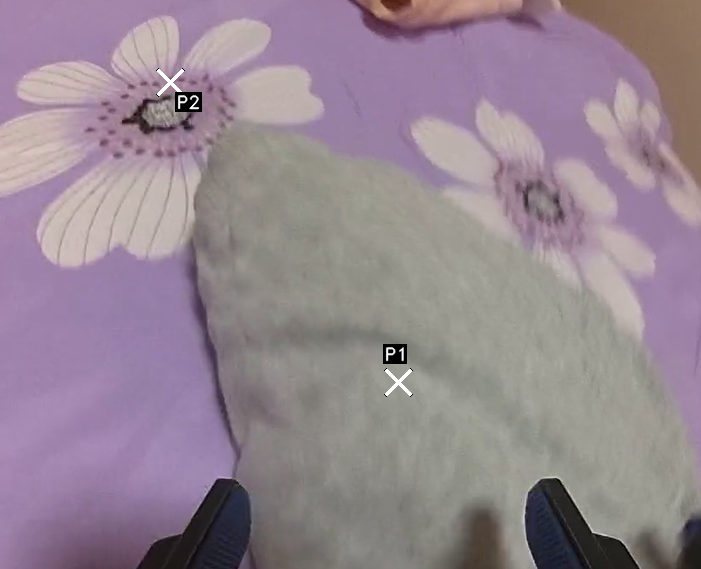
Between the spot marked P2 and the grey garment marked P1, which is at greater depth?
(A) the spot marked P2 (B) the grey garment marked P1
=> A
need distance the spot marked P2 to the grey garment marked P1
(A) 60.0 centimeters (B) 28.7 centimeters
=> B
